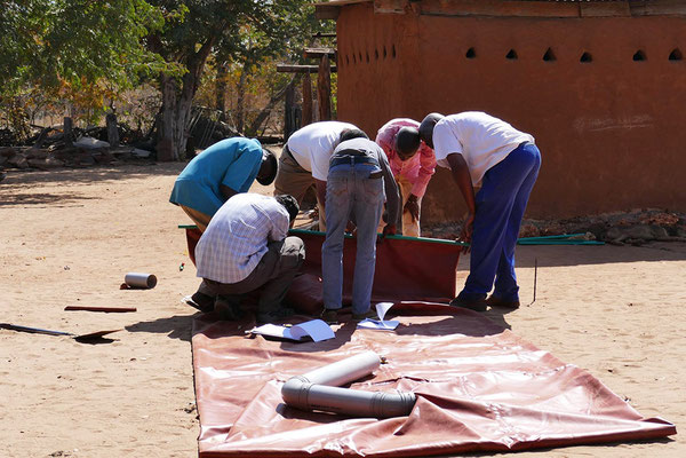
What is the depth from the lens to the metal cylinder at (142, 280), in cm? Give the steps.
Edges: (124, 280), (157, 282)
True span across the view ≈ 28.6 cm
Span in the image = √((157 − 124)² + (282 − 280)²) = 33 px
Focal length ≈ 910 px
Distance from the camera = focal length × true span / span in the image = 910 × 28.6 / 33 = 788.7 cm
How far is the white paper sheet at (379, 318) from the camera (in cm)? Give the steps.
Edges: (358, 322), (399, 324)
True span across the view ≈ 27.9 cm
Span in the image = √((399 − 358)² + (324 − 322)²) = 41 px
Distance from the camera = focal length × true span / span in the image = 910 × 27.9 / 41 = 619.2 cm
